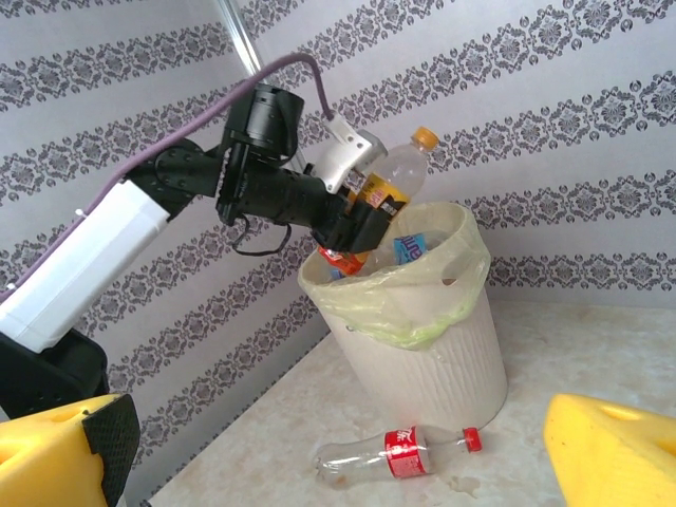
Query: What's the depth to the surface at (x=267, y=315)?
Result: That's 40.2 inches.
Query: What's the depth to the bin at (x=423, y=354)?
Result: That's 21.4 inches.
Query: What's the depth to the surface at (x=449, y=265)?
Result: That's 19.6 inches.
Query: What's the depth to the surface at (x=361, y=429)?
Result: That's 27.9 inches.
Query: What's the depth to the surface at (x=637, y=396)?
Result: That's 21.9 inches.
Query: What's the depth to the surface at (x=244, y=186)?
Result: That's 15.4 inches.
